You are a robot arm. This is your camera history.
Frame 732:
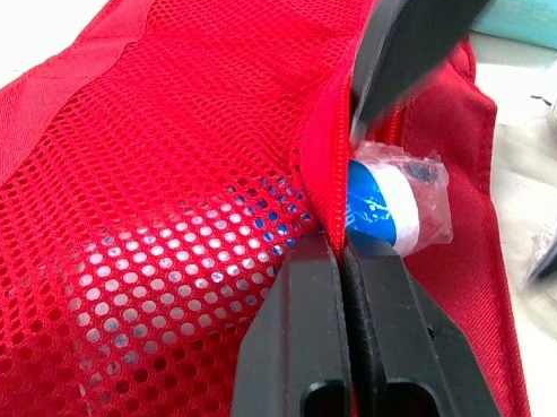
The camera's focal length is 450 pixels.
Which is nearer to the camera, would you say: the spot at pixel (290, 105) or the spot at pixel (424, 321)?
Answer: Going with the spot at pixel (424, 321).
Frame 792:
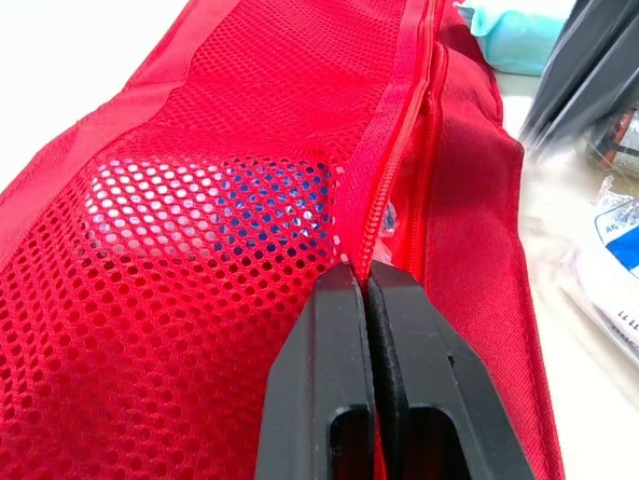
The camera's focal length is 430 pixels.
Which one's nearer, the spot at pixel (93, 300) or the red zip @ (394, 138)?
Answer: It's the spot at pixel (93, 300).
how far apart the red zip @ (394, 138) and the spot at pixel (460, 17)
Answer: About 5.1 inches, straight-line.
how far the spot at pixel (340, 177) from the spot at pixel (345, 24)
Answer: Roughly 4.6 inches in a straight line.
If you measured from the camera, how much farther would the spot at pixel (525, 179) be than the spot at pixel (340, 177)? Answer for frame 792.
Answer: 1.5 inches more distance.
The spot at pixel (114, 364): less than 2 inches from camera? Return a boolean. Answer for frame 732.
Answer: False
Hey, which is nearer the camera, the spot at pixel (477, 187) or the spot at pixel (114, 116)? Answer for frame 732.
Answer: The spot at pixel (114, 116) is closer.
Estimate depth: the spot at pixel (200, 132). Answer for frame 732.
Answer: About 5.1 inches.
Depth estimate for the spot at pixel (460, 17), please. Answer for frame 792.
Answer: Depth: 8.7 inches.
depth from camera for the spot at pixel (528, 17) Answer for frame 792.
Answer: Roughly 7.4 inches from the viewpoint.
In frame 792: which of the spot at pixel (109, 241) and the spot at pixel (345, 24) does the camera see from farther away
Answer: The spot at pixel (345, 24) is farther.
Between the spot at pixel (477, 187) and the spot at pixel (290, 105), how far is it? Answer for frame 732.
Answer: The distance is about 3.0 inches.
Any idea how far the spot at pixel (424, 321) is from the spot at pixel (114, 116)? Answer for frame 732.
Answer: 4.4 inches or so.
